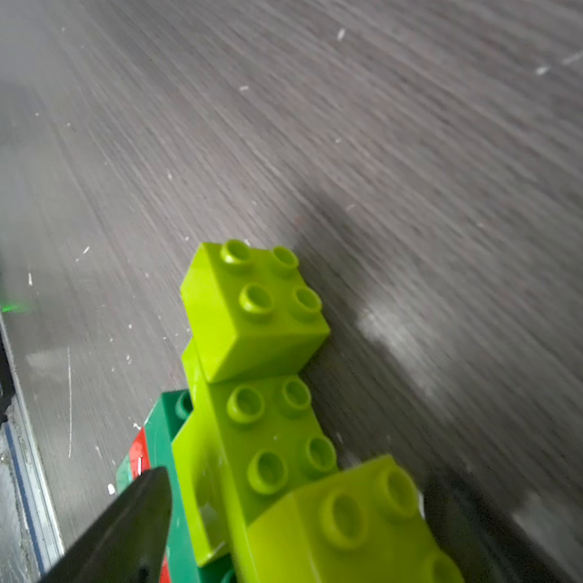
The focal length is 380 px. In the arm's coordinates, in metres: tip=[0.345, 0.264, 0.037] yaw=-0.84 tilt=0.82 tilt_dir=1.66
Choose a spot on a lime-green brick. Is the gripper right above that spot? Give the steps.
Lime-green brick: at (342, 544)
Where the gripper would land: (307, 487)
Offset right in the picture ≈ 0.024 m
Offset up in the picture ≈ 0.007 m (measured in the arm's xy plane; from this camera angle, the point appears below the landing spot)
Picture right, in the arm's axes = (cos(yaw), sin(yaw)) = (cos(-0.84), sin(-0.84)) = (0.667, -0.745)
Picture up, in the arm's axes = (-sin(yaw), cos(yaw)) = (0.745, 0.667)
Move = offset right * picture right + offset up * picture up = 0.024 * (0.667, -0.745) + 0.007 * (0.745, 0.667) = (0.021, -0.013) m
Goal = tip + move = (0.345, 0.264) + (0.021, -0.013) = (0.366, 0.251) m
Length of the move = sqrt(0.021^2 + (-0.013)^2) = 0.025 m
Lined up (within 0.02 m)? 0.025 >= 0.02, so no
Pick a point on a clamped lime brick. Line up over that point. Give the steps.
Clamped lime brick: at (259, 325)
Where the gripper would land: (307, 487)
Offset right in the picture ≈ -0.009 m
Offset up in the picture ≈ 0.038 m
Picture right, in the arm's axes = (cos(yaw), sin(yaw)) = (cos(-0.84), sin(-0.84)) = (0.667, -0.745)
Picture up, in the arm's axes = (-sin(yaw), cos(yaw)) = (0.745, 0.667)
Move = offset right * picture right + offset up * picture up = -0.009 * (0.667, -0.745) + 0.038 * (0.745, 0.667) = (0.022, 0.032) m
Goal = tip + move = (0.345, 0.264) + (0.022, 0.032) = (0.367, 0.296) m
Length of the move = sqrt(0.022^2 + 0.032^2) = 0.039 m
Lined up before moving (within 0.02 m)? 0.039 >= 0.02, so no
